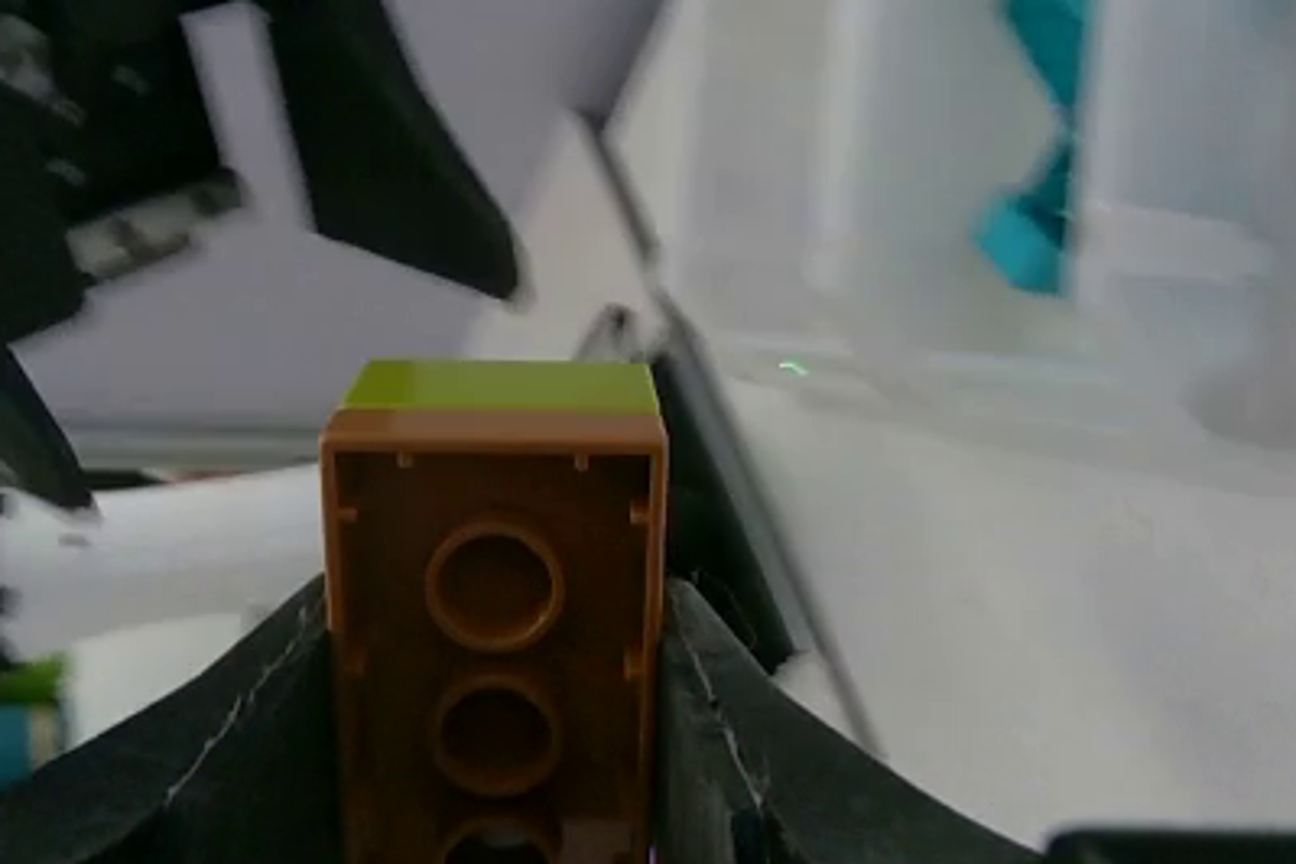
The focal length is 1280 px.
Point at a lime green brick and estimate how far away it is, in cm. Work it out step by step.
Position in the image: (391, 384)
Edge pixels: (359, 382), (654, 389)
Span in pixels = sqrt((654 - 359)**2 + (389 - 382)**2) = 295 px
Physical span ~ 3.1 cm
Depth = focal length * physical span / span in pixels = 1280 * 3.1 / 295 = 13.5 cm
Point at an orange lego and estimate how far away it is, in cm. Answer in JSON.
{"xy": [495, 488], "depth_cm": 12.3}
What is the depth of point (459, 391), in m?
0.133
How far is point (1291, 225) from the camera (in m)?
0.365
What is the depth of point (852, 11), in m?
0.433
